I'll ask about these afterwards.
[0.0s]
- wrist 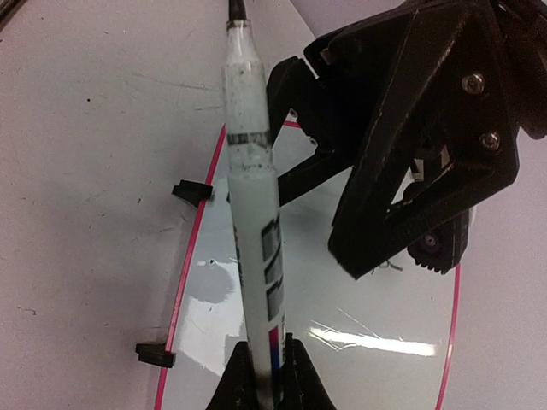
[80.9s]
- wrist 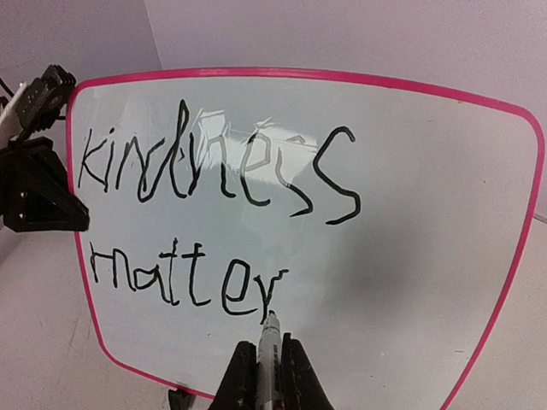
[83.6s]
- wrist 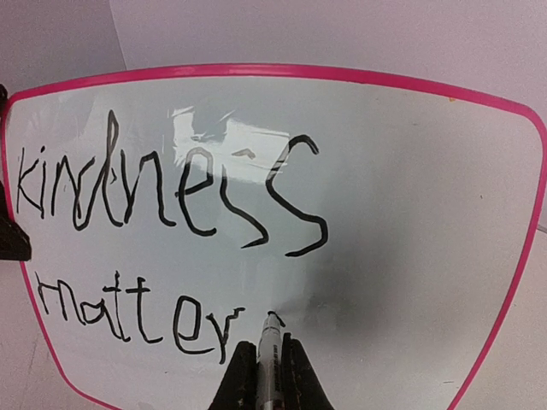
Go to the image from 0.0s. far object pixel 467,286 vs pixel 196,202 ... pixel 467,286
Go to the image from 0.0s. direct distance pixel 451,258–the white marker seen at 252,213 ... 0.14 m
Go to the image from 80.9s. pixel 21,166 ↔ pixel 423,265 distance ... 0.31 m
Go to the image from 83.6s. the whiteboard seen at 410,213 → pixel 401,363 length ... 0.10 m
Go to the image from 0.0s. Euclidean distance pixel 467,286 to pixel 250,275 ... 0.65 m
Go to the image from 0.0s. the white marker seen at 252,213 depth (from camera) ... 0.06 m
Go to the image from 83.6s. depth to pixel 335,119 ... 0.12 m
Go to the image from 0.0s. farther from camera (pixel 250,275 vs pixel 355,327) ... pixel 355,327
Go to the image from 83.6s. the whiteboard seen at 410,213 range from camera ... 0.13 m
